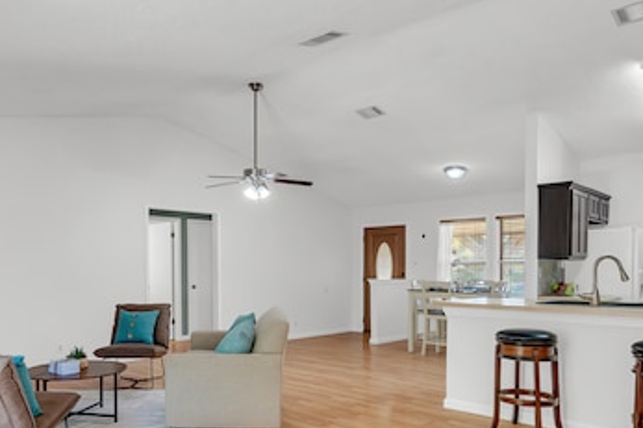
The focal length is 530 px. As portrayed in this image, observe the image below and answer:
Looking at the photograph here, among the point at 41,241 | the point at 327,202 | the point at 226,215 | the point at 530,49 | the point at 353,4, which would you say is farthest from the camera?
the point at 327,202

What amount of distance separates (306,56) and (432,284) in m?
4.46

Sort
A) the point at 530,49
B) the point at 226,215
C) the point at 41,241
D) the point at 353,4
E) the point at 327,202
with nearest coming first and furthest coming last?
the point at 353,4 → the point at 530,49 → the point at 41,241 → the point at 226,215 → the point at 327,202

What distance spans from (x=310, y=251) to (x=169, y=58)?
5196mm

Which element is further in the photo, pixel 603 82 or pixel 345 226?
pixel 345 226

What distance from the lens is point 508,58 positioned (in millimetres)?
4992

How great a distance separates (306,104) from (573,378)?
389 centimetres

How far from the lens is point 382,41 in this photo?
4827mm

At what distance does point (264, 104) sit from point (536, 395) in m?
4.22

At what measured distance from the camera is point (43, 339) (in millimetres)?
5634

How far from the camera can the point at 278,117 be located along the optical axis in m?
6.73

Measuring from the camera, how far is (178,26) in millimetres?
3659

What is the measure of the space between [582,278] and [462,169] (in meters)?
2.04

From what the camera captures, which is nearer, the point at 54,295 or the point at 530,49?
the point at 530,49

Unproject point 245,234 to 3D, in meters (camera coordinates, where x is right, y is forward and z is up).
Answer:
(-1.20, 8.04, -0.33)

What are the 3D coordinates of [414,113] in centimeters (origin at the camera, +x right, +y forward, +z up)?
(101, 638, 110)

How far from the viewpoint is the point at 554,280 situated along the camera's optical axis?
6311 millimetres

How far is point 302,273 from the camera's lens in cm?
892

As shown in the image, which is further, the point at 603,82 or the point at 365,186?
the point at 365,186

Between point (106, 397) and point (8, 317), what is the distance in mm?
1739

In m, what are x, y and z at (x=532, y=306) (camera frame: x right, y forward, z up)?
(1.59, 4.23, -0.73)

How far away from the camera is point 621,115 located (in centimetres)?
599

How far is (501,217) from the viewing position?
8.68 metres
